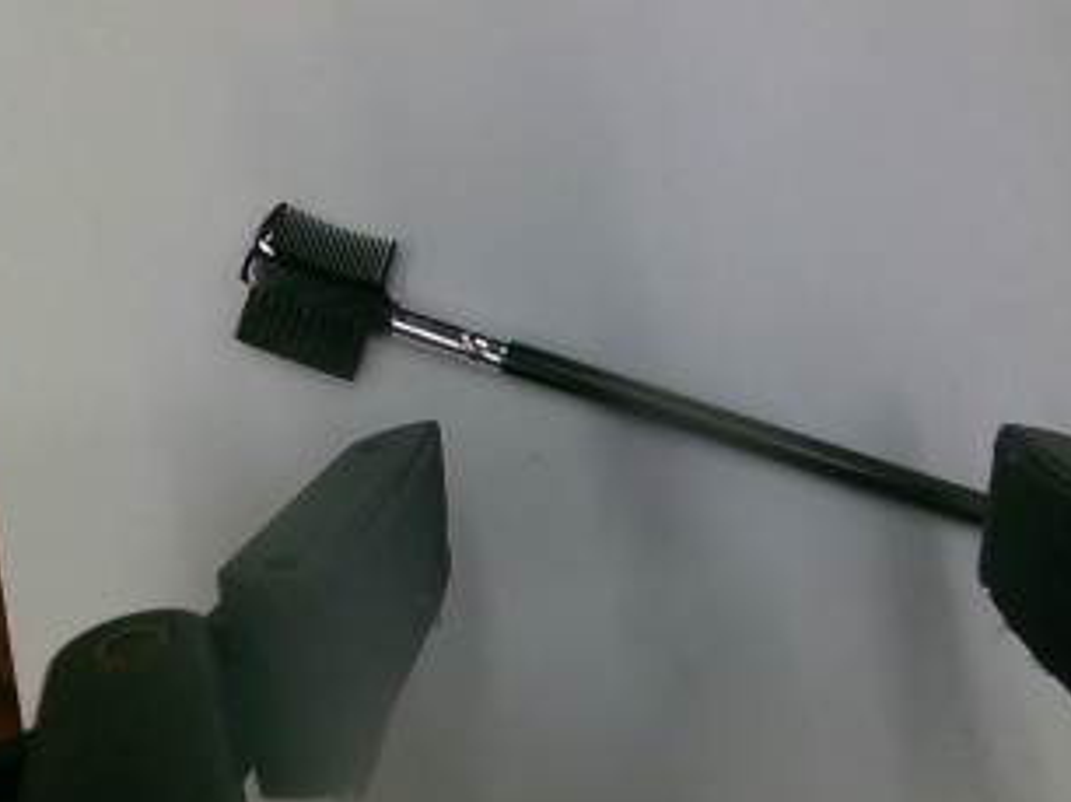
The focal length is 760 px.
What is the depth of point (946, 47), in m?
0.12
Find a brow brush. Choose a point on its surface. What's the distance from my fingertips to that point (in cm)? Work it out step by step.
Where the fingertips would meet: pixel (706, 477), depth ≈ 11.2 cm
Brow brush: pixel (316, 271), depth ≈ 13.2 cm
Ahead = object depth - fingertip depth = 13.2 - 11.2 = 2.0 cm
Right of the fingertips ≈ -6.6 cm
Down from the fingertips ≈ -3.4 cm
Straight-line distance = √(ahead² + right² + down²) = √(2.0² + (-6.6)² + (-3.4)²) = 7.7 cm
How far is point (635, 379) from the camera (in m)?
0.13
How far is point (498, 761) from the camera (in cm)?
13.8
